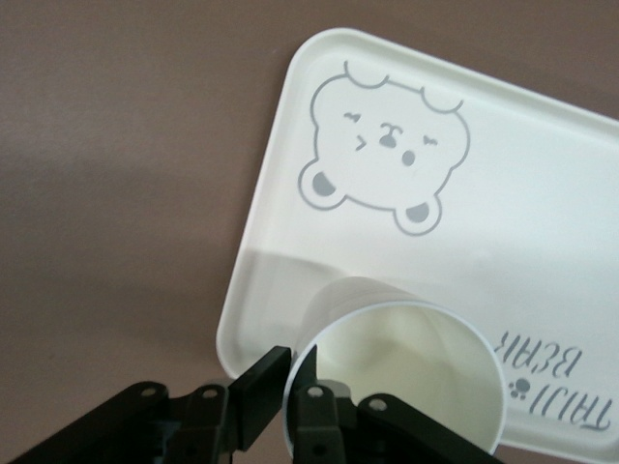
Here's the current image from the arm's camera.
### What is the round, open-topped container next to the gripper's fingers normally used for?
Holding drinks

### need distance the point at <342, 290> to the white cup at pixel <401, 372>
The distance of the point at <342, 290> from the white cup at pixel <401, 372> is about 2.2 in.

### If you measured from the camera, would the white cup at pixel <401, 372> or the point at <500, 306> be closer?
Comparing how far the white cup at pixel <401, 372> and the point at <500, 306> are from the camera, the nearer is the white cup at pixel <401, 372>.

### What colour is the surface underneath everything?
The surface is brown.

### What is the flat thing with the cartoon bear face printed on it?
It is a white tray with rounded corners.

